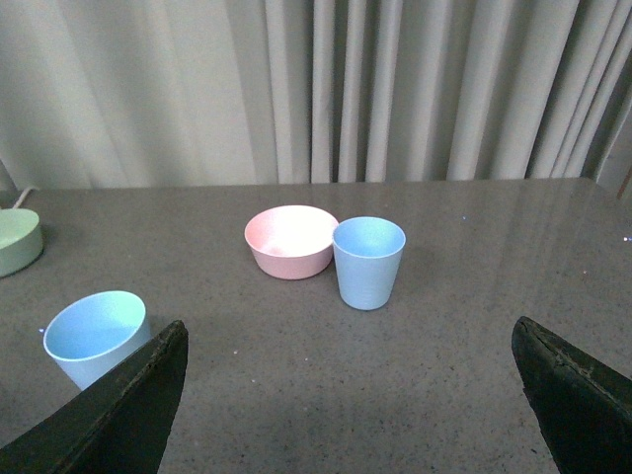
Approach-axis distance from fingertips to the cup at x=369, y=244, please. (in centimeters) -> Still 31.9 cm.
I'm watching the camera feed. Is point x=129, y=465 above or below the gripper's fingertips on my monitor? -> In the photo, point x=129, y=465 is below the gripper's fingertips.
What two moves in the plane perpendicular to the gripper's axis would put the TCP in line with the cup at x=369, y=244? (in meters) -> Aligning the claw with the cup at x=369, y=244 in the end effector's frame takes 0.053 m to the right and 0.162 m down.
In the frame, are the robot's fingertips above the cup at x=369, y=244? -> No.
